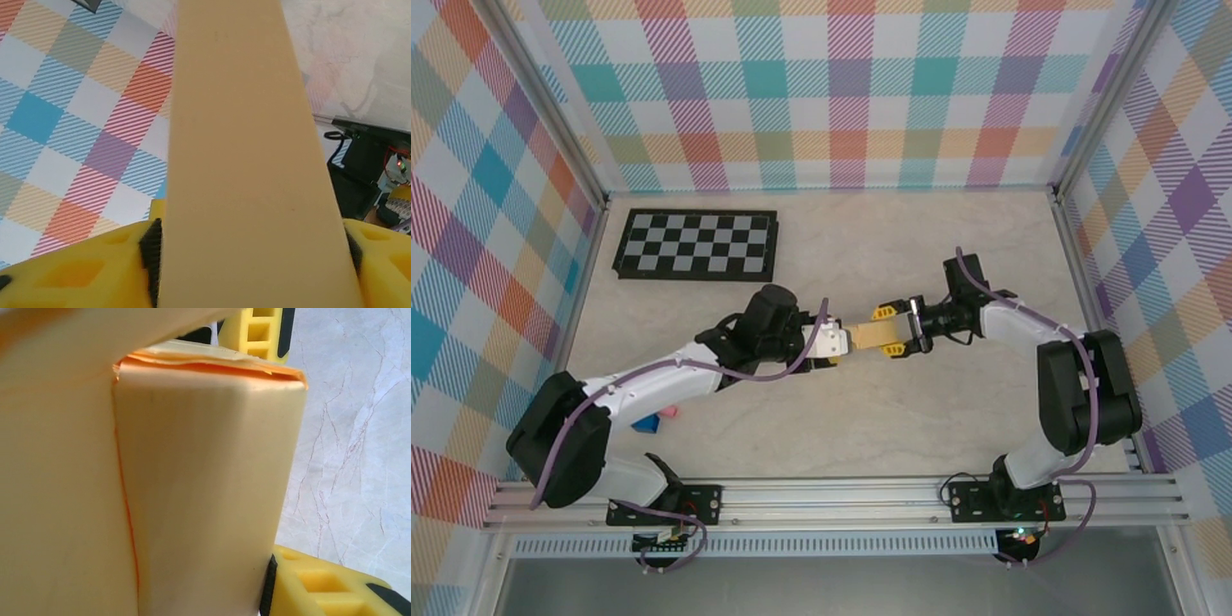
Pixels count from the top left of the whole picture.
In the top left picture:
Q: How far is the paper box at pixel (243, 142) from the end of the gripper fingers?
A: 2.7 cm.
